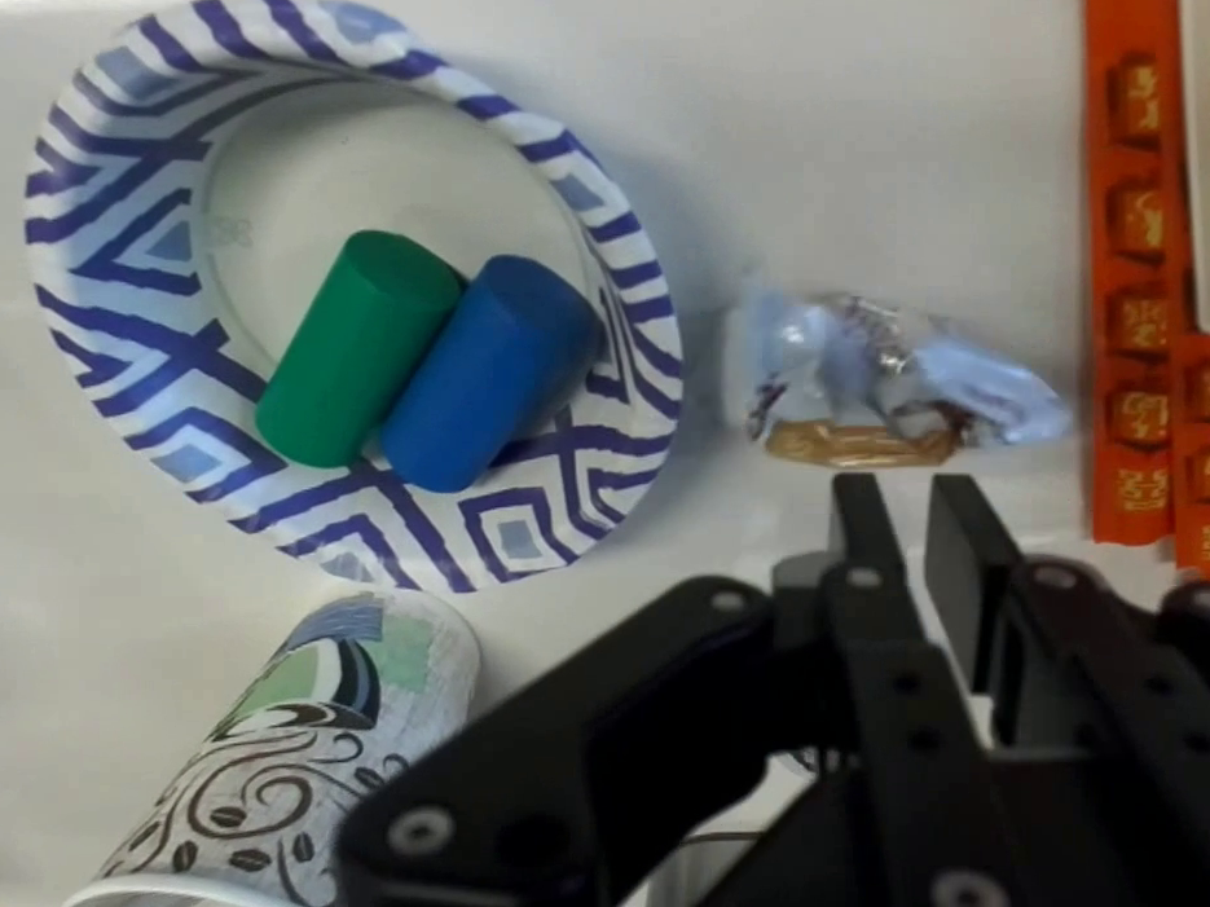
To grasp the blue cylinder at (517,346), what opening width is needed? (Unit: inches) approx. 1.3 in
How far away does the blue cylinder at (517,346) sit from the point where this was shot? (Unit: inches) approx. 8.8 in
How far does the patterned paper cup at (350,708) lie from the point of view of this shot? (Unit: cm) approx. 27.0 cm
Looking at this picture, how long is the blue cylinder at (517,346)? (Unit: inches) approx. 2.6 in
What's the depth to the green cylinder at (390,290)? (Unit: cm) approx. 22.0 cm
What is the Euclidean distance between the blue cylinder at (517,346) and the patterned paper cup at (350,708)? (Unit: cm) approx. 12.4 cm
